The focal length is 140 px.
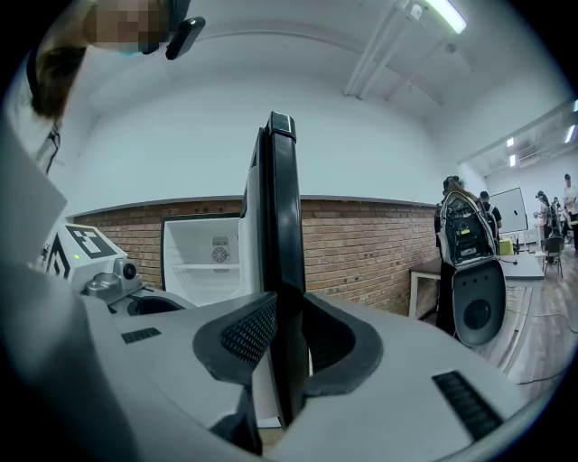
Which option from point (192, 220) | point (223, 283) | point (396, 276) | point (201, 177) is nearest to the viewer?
point (192, 220)

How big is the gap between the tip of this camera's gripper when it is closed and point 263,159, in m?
0.124

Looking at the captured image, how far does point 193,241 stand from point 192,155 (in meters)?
0.679

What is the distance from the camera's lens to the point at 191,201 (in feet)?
3.000

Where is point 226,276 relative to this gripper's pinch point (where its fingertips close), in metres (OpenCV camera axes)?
(-0.337, 0.216, 0.575)

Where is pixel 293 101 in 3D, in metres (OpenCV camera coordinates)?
(0.033, -1.197, 1.031)

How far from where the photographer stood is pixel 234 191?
850mm

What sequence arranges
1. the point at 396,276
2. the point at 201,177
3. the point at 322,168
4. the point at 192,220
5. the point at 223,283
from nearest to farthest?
1. the point at 192,220
2. the point at 223,283
3. the point at 201,177
4. the point at 322,168
5. the point at 396,276

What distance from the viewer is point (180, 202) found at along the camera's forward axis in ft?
2.959

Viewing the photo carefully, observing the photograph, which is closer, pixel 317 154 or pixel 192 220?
pixel 192 220

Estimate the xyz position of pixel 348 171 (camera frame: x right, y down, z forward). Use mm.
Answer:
(468, -442, 1004)

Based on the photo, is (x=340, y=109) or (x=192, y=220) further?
(x=340, y=109)

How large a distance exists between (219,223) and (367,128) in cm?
160.3

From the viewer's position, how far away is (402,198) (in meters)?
1.068

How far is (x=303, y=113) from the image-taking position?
3.365ft

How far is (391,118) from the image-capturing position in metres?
1.252

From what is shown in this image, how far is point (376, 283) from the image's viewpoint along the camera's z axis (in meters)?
1.046

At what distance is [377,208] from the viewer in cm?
115.2

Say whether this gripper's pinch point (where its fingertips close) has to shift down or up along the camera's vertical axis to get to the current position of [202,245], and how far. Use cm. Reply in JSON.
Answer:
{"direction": "down", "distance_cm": 4.9}

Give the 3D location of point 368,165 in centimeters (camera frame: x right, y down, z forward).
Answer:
(68.8, -54.2, 104.9)

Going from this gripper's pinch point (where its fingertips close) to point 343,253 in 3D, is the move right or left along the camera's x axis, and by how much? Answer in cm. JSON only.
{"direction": "right", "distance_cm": 43.7}

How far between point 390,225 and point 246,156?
55.23 inches

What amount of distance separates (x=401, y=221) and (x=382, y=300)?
2.666 ft

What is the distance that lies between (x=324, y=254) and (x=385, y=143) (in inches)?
52.09

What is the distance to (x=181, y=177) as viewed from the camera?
2.632 feet

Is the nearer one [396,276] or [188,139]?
[188,139]

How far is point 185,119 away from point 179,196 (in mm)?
776
